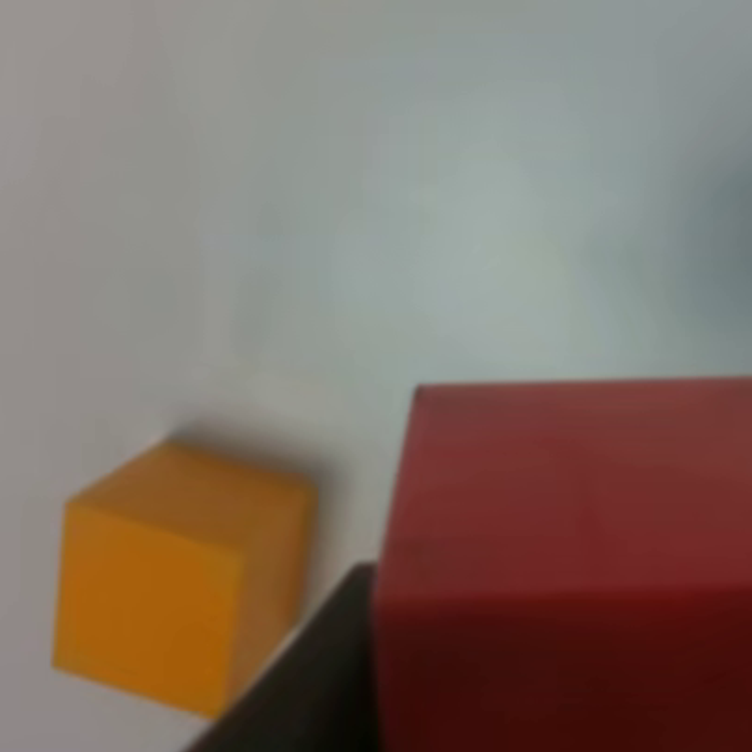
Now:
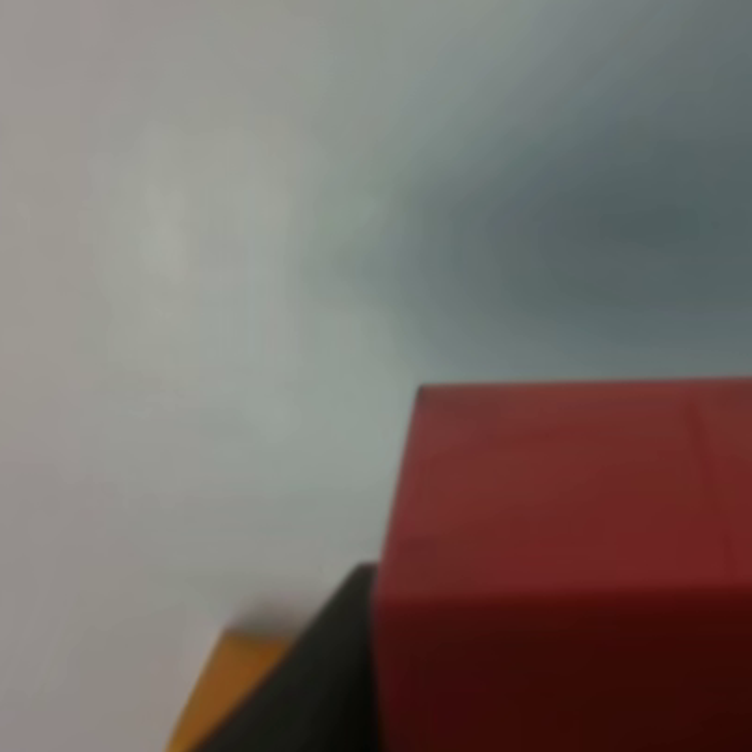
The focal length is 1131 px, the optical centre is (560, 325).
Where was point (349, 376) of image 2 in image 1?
[252, 232]
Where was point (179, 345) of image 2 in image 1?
[119, 199]
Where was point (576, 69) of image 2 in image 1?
out of view
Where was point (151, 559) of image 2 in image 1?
[101, 383]
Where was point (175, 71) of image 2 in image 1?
out of view
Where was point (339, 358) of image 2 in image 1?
[244, 215]
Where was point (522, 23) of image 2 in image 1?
out of view
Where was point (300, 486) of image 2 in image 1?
[216, 327]
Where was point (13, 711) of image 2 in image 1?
[0, 506]
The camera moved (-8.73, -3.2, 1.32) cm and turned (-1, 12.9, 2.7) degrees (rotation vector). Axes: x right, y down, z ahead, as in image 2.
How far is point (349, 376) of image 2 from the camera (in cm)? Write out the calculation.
Match in image 1: (252, 232)
Lens distortion: small
Corrected for the turn = (252, 232) rotated by (1, -12.9, -2.7) degrees = (-51, 225)
Disparity in x = -51 − 349 = -400 px
Pixels from centre = -51 − 560 = -611 px
Depth = (focal length × move right − pixels from centre × move ahead) / disparity = (1131 × (-8.73) − (-611) × 1.32) / (-400) = (-9873.63 − (-806.52)) / (-400) = -9067.11 / (-400) = 22.7 cm
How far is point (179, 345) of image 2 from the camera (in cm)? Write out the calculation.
Match in image 1: (119, 199)
Lens distortion: small
Corrected for the turn = (119, 199) rotated by (1, -12.9, -2.7) degrees = (-217, 192)
Disparity in x = -217 − 179 = -396 px
Pixels from centre = -217 − 560 = -777 px
Depth = (focal length × move right − pixels from centre × move ahead) / disparity = (1131 × (-8.73) − (-777) × 1.32) / (-396) = (-9873.63 − (-1025.64)) / (-396) = -8847.99 / (-396) = 22.3 cm
